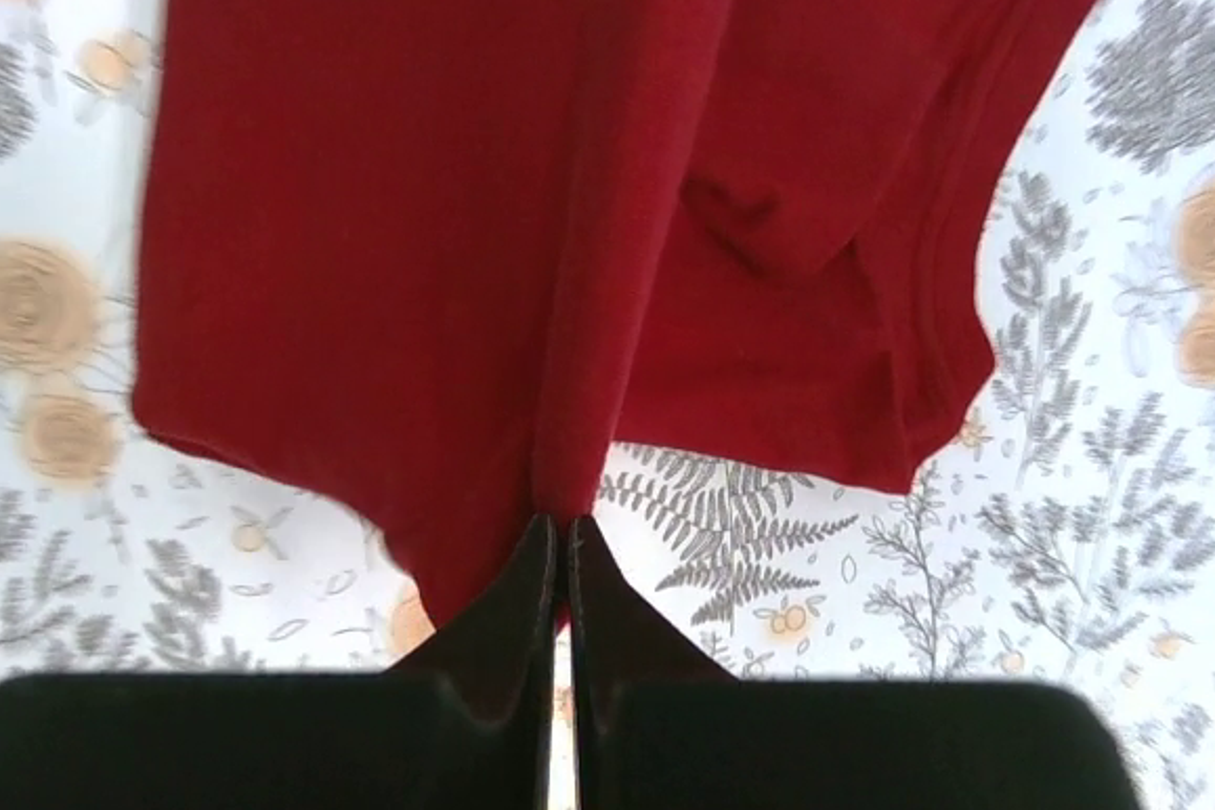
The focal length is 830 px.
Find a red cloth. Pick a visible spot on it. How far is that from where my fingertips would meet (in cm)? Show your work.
Where the fingertips would meet: pixel (563, 533), depth: about 14.9 cm
Red cloth: pixel (433, 275), depth: about 22.9 cm
Ahead = object depth - fingertip depth = 22.9 - 14.9 = 8.0 cm
Right of the fingertips: about -3.7 cm
Down from the fingertips: about -6.1 cm
Distance = sqrt(ahead^2 + right^2 + down^2) = sqrt(8.0^2 + (-3.7)^2 + (-6.1)^2) = 10.7 cm
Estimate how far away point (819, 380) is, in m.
0.278
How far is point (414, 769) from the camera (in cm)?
3.5
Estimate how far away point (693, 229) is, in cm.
26.0
